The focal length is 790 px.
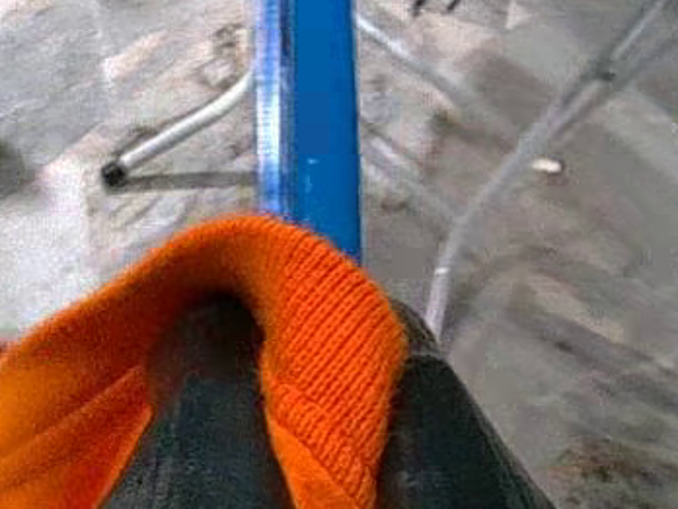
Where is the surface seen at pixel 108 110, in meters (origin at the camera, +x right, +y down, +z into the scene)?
(-0.322, -0.201, 1.079)

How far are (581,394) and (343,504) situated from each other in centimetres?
118.4

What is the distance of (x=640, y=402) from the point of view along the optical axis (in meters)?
1.220

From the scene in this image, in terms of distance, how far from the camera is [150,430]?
62 mm

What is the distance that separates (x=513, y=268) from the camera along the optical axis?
125.1 centimetres

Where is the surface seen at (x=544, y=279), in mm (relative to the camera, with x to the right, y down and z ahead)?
(312, 41, 1268)

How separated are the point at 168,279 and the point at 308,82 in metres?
0.044

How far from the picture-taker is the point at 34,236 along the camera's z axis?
3.057 feet

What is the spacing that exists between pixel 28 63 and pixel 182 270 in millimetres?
1099

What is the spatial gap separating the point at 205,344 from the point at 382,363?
16mm

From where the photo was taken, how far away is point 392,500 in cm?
5.8

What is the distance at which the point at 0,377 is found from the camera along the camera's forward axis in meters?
0.099

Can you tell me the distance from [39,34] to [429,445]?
1170 millimetres

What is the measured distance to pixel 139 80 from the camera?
1.130 meters

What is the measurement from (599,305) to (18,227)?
0.880 metres

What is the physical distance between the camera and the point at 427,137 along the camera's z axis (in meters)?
1.318

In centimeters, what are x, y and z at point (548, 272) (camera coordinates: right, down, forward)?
(32.1, 2.9, 128.0)

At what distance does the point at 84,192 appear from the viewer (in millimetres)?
993
